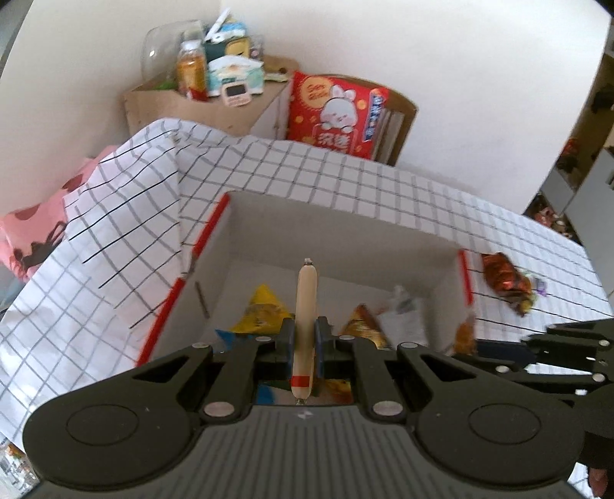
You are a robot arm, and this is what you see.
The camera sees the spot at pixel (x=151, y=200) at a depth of 402 mm.
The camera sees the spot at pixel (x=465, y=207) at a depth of 529 mm.
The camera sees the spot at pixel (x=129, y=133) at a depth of 589 mm.
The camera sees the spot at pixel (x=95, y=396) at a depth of 52 mm.
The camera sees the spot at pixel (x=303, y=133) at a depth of 976 mm.
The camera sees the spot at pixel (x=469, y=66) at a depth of 786 mm.
